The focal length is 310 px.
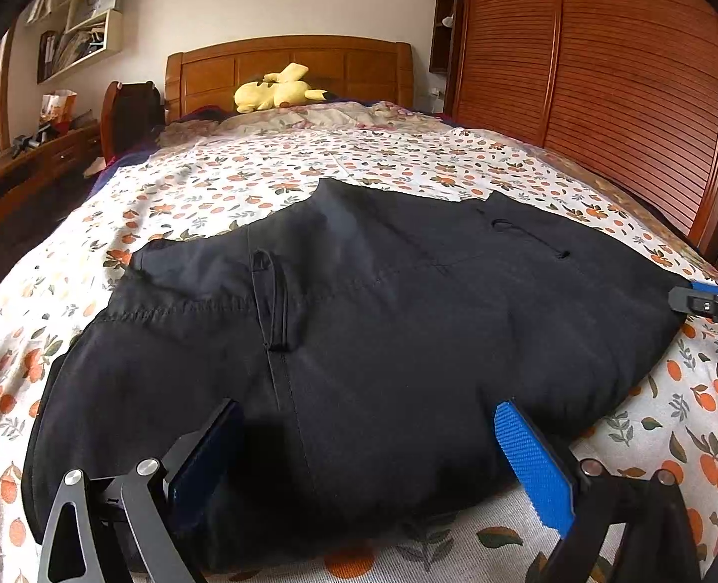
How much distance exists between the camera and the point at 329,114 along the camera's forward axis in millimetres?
1295

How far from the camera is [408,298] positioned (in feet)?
0.560

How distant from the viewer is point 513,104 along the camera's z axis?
105.5 cm

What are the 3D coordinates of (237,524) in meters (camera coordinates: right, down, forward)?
(-0.045, 0.082, 0.080)

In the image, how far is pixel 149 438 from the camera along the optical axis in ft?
0.320

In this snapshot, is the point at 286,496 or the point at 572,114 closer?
the point at 286,496

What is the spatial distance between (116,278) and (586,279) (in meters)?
0.430

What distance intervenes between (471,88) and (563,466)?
5.798 ft

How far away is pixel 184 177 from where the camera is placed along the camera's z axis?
1.791ft

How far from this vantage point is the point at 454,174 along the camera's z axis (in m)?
0.589

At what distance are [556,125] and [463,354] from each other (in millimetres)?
1205

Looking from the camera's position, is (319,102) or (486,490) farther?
(319,102)

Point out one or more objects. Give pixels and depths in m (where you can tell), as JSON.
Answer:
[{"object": "wooden headboard", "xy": [330, 63], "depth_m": 1.484}, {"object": "yellow plush toy", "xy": [277, 92], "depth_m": 1.344}, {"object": "large black garment", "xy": [372, 329], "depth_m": 0.151}, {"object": "desk", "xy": [27, 165]}, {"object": "wooden slatted wardrobe", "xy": [597, 80]}, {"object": "orange-print sheet", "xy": [282, 165], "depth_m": 0.593}]

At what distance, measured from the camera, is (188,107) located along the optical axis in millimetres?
1351

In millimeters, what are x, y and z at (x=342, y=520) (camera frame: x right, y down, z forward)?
(-7, 80, 86)

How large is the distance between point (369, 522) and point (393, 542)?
0.022 metres

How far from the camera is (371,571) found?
8.4 centimetres

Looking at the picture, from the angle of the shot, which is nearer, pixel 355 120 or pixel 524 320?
pixel 524 320
